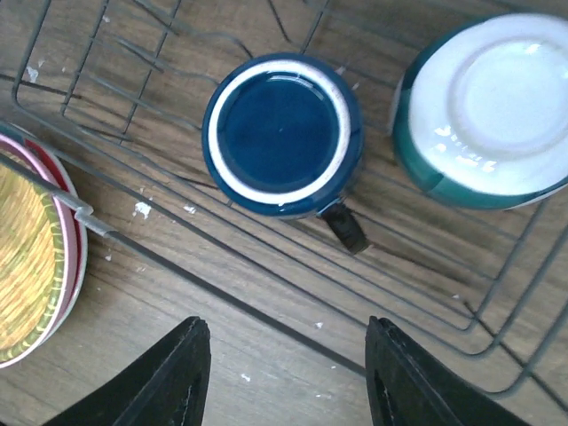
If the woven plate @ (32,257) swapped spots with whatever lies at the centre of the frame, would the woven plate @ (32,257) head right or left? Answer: Right
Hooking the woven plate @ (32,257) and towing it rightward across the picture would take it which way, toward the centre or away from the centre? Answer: Toward the centre
